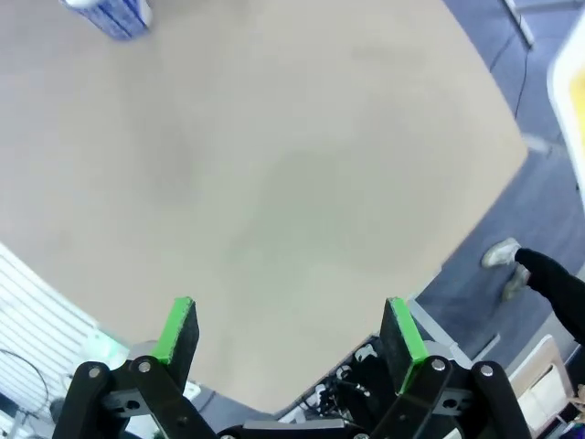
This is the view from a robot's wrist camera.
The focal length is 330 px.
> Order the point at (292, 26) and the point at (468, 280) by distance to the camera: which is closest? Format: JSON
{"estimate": "point at (292, 26)"}
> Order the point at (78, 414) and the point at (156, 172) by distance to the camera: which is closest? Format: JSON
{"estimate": "point at (78, 414)"}
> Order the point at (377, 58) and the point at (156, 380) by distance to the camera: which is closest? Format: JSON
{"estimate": "point at (156, 380)"}
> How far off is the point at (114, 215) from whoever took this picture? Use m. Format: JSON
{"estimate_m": 0.323}
